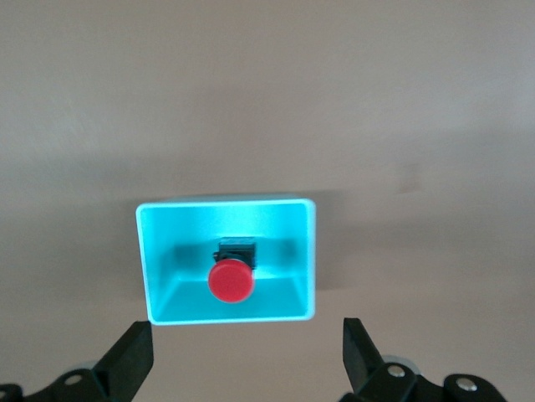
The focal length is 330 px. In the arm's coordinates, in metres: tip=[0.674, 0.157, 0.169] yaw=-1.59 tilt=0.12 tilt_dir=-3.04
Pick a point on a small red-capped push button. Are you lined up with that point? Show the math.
Small red-capped push button: pixel (230, 281)
Where the gripper would land: (257, 229)
Offset right in the picture ~ -0.021 m
Offset up in the picture ~ -0.020 m
Picture right, in the arm's axes = (cos(yaw), sin(yaw)) = (cos(-1.59), sin(-1.59)) = (-0.019, -1.000)
Picture up, in the arm's axes = (-sin(yaw), cos(yaw)) = (1.000, -0.019)
Move = offset right * picture right + offset up * picture up = -0.021 * (-0.019, -1.000) + (-0.020) * (1.000, -0.019) = (-0.020, 0.021) m
New position = tip + move = (0.674, 0.157) + (-0.020, 0.021) = (0.654, 0.178) m
Length of the move = sqrt((-0.020)**2 + 0.021**2) = 0.029 m
Lined up (within 0.02 m)? 0.029 >= 0.02, so no
